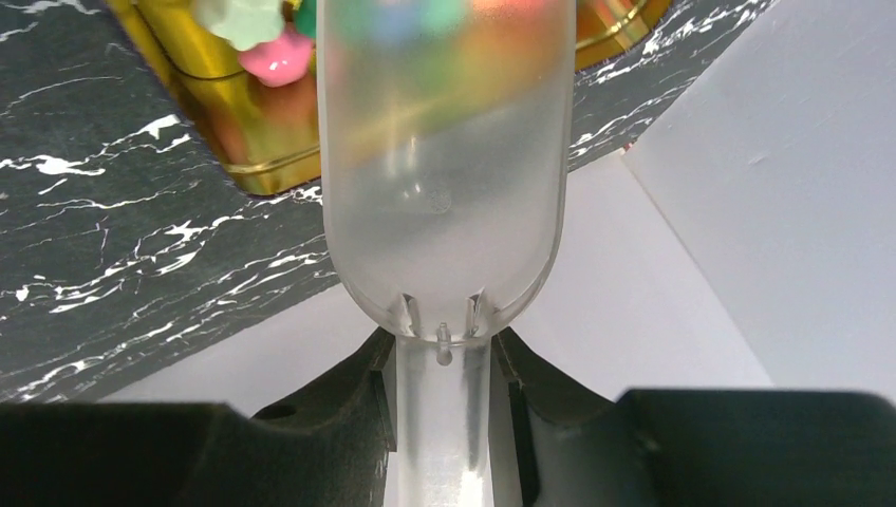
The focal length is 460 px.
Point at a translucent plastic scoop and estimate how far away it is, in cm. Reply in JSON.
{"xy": [446, 71], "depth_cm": 9.9}
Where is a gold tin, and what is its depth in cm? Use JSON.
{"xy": [256, 120], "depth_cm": 14.8}
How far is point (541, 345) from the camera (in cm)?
55.3
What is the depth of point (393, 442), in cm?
10.9
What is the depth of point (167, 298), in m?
0.31
